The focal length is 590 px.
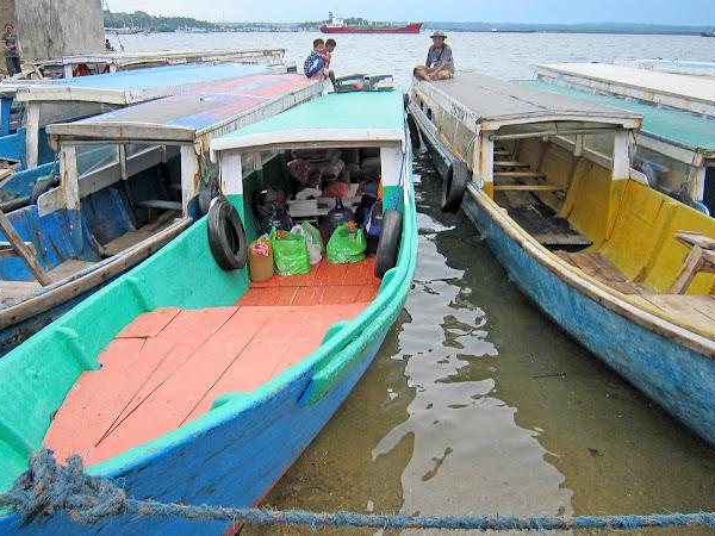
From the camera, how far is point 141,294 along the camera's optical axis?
426 cm

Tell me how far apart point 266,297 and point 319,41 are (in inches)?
303

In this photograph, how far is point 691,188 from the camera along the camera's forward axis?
637 cm

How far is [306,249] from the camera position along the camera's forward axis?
20.5 ft

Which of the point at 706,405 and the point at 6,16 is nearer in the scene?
the point at 706,405

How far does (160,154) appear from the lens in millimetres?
8245

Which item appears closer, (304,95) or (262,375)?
(262,375)

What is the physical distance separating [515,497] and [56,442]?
2879 mm

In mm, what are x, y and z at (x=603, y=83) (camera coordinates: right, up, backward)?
(4602, 3454, -11226)

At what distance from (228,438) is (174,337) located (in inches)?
56.1

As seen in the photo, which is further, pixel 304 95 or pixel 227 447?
pixel 304 95

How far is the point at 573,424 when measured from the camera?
4.70m

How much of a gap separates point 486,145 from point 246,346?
4.36 m

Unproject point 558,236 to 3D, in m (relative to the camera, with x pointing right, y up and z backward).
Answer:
(2.48, 0.39, -7.38)

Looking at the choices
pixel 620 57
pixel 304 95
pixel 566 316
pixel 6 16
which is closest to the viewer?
pixel 566 316

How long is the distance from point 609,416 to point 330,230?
12.0 feet

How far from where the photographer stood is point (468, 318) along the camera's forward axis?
6486mm

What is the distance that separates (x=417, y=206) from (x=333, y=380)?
7720 millimetres

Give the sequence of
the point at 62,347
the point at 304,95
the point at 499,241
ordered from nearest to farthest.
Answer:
the point at 62,347 → the point at 499,241 → the point at 304,95

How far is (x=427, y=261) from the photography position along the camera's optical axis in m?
8.14

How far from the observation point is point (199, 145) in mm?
5657

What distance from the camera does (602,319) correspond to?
15.5 feet

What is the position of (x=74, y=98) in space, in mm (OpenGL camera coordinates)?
(-3563, 2138, -7203)
